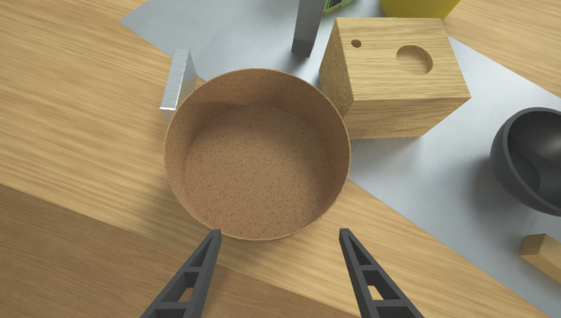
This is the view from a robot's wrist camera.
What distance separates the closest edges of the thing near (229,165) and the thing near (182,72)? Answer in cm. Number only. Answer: 1.4
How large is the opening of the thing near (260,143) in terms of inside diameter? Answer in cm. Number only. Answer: 14.7
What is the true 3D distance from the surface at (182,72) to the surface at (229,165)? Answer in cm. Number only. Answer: 10.0
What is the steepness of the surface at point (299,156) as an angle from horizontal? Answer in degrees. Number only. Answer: 0
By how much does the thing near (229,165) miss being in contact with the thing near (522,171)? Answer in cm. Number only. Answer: 15.2
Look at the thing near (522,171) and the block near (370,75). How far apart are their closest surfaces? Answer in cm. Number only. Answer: 5.2
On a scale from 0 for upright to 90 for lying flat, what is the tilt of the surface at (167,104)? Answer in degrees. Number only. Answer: 89
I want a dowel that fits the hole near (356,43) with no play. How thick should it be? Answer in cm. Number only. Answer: 1.0
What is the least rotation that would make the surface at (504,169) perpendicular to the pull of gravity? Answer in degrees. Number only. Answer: 77
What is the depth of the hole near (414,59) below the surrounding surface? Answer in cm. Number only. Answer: 0.8
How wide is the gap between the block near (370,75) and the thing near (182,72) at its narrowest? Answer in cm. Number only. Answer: 14.3
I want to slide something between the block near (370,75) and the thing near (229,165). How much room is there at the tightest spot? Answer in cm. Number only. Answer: 1.0
